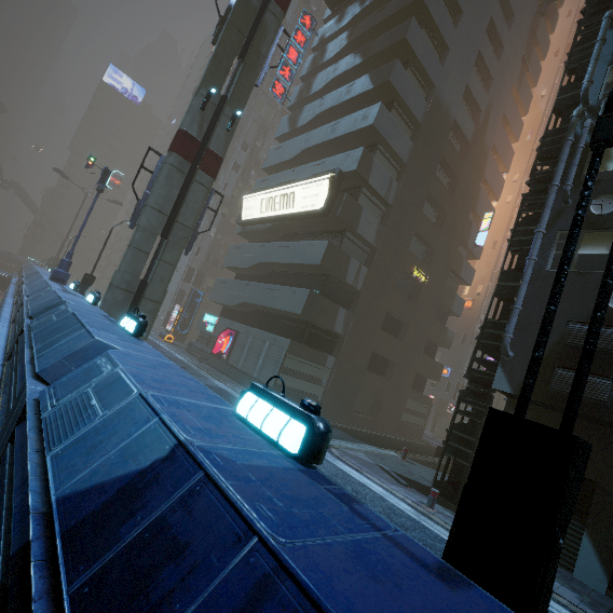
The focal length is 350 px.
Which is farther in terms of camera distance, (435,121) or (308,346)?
(435,121)

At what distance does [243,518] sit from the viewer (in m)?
1.78

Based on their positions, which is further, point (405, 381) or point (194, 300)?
point (194, 300)

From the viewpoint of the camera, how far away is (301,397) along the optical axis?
19666 mm

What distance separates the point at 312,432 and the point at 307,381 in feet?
56.7

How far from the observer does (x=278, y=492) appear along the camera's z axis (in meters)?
2.21

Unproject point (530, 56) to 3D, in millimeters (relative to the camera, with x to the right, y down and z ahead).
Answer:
(20170, -22443, 32286)

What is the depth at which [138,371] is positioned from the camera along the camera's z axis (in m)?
4.21

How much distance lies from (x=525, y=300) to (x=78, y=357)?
1170 centimetres

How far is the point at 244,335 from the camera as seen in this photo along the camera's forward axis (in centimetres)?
2214

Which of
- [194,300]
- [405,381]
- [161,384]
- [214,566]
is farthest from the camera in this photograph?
[194,300]

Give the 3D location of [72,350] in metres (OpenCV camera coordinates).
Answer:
(-3.71, 0.70, 5.41)

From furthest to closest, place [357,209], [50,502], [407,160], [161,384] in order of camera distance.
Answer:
[407,160]
[357,209]
[161,384]
[50,502]

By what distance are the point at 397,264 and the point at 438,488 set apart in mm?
15246

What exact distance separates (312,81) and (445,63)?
33.3 feet

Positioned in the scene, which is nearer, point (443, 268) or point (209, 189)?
point (209, 189)

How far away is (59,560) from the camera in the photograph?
6.40 feet

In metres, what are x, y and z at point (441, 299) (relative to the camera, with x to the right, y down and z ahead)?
(10.95, -0.52, 28.12)

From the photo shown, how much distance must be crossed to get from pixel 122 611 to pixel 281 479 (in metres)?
1.13

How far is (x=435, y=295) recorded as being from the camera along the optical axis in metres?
27.4

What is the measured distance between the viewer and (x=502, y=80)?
2962 cm

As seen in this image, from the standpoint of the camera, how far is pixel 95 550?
193cm

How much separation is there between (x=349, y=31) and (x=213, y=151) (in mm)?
19623
